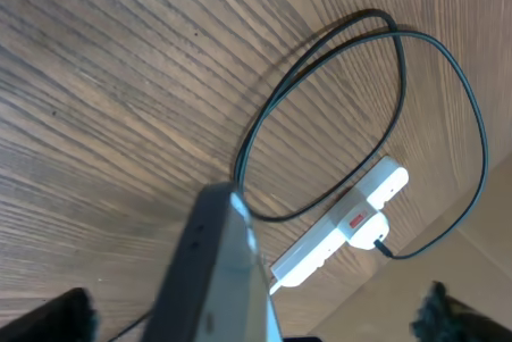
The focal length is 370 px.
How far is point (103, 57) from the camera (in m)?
0.19
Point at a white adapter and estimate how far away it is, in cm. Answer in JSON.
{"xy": [355, 224], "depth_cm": 41.5}
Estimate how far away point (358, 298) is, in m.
0.79
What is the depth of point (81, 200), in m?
0.24
